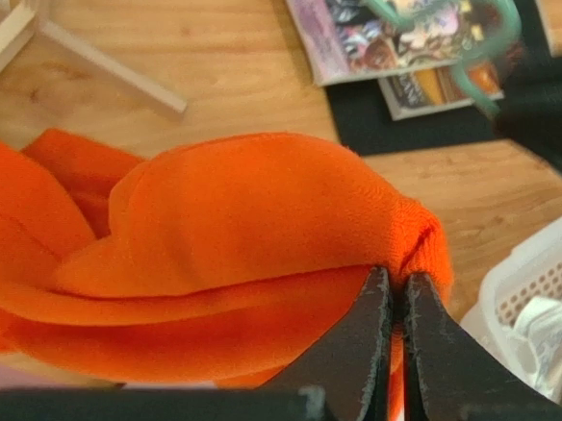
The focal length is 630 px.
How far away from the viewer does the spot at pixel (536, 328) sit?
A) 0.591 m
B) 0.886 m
A

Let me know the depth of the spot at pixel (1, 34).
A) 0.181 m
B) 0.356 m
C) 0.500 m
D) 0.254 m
C

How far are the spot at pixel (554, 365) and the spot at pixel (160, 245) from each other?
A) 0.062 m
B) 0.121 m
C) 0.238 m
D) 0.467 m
D

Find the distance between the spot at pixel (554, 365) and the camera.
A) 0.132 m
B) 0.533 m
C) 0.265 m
B

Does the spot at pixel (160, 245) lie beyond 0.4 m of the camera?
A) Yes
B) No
B

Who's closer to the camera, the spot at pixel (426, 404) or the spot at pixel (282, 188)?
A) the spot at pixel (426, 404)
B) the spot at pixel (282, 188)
A

